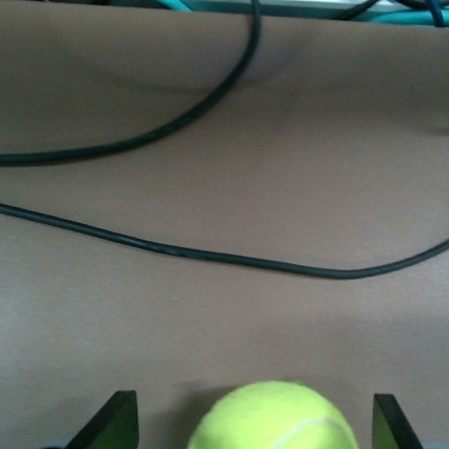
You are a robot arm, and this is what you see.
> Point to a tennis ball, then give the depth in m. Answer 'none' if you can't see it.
(274, 447), 0.14 m
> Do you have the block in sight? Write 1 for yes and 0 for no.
0
